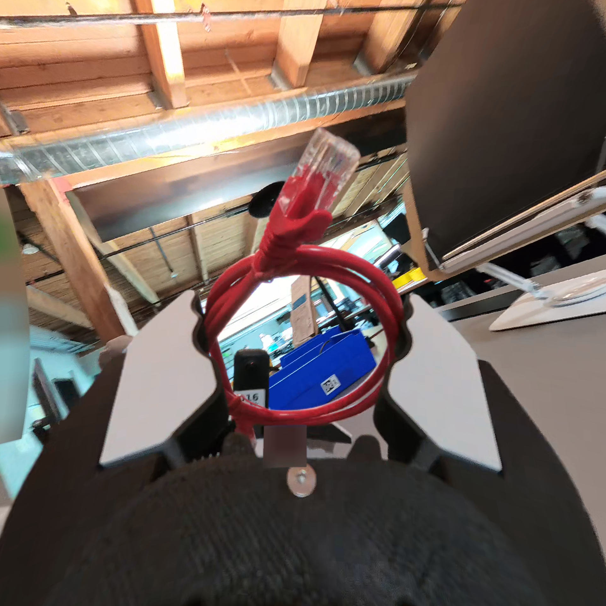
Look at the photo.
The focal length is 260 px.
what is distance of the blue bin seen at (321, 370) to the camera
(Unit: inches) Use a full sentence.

Relative to the camera, the blue bin seen at (321, 370) sits at a depth of 23.2 inches.

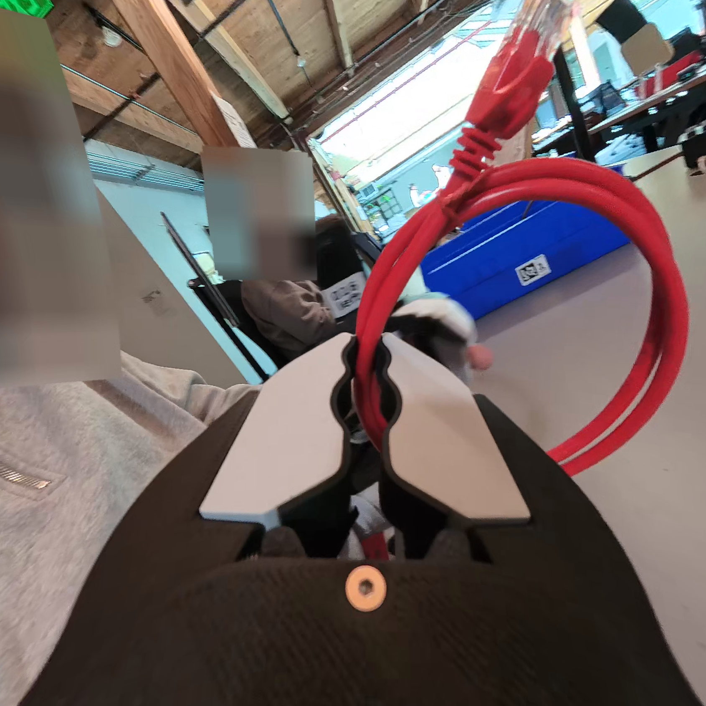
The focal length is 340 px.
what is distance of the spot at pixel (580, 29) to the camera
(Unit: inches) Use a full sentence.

Relative to the camera, the spot at pixel (580, 29) sits at a depth of 181.0 inches.

